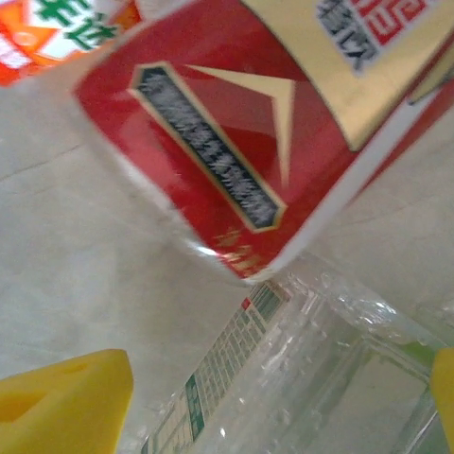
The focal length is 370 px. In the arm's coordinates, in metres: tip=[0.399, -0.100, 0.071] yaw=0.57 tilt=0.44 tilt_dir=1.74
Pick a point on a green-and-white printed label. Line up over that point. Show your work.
Green-and-white printed label: pixel (221, 361)
Spot straight below the gripper: (256, 313)
Error right in the picture ≈ -0.014 m
Error up in the picture ≈ -0.017 m
Picture right, in the arm's axes = (cos(yaw), sin(yaw)) = (cos(0.57), sin(0.57)) = (0.842, 0.540)
Picture up, in the arm's axes = (-sin(yaw), cos(yaw)) = (-0.540, 0.842)
Move = error right × picture right + error up × picture up = -0.014 × (0.842, 0.540) + (-0.017) × (-0.540, 0.842) = (-0.003, -0.022) m
Target = tip + move = (0.399, -0.100) + (-0.003, -0.022) = (0.396, -0.122) m
Distance to move = √((-0.003)² + (-0.022)²) = 0.022 m
Lined up before moving (within 0.02 m)? 0.022 ≥ 0.02, so no
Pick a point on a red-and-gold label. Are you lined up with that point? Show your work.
Red-and-gold label: pixel (228, 123)
Spot straight below the gripper: (256, 313)
Error right in the picture ≈ -0.012 m
Error up in the picture ≈ 0.057 m
Picture right, in the arm's axes = (cos(yaw), sin(yaw)) = (cos(0.57), sin(0.57)) = (0.842, 0.540)
Picture up, in the arm's axes = (-sin(yaw), cos(yaw)) = (-0.540, 0.842)
Move = error right × picture right + error up × picture up = -0.012 × (0.842, 0.540) + 0.057 × (-0.540, 0.842) = (-0.041, 0.042) m
Target = tip + move = (0.399, -0.100) + (-0.041, 0.042) = (0.358, -0.058) m
Distance to move = √((-0.041)² + 0.042²) = 0.059 m
Lined up (within 0.02 m)? 0.059 ≥ 0.02, so no
